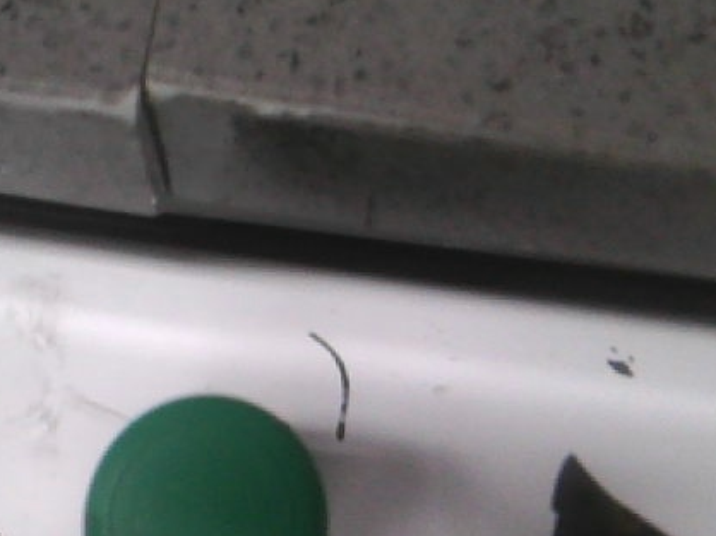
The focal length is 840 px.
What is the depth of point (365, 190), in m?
0.15
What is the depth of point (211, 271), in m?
0.22
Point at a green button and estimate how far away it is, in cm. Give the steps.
Location: (206, 504)
Edge pixels: (86, 524), (326, 524)
Apparent size = 326 - 86 = 240 px
Actual size ~ 3.8 cm
Depth = focal length * actual size / apparent size = 840 * 3.8 / 240 = 13.3 cm
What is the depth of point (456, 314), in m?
0.22
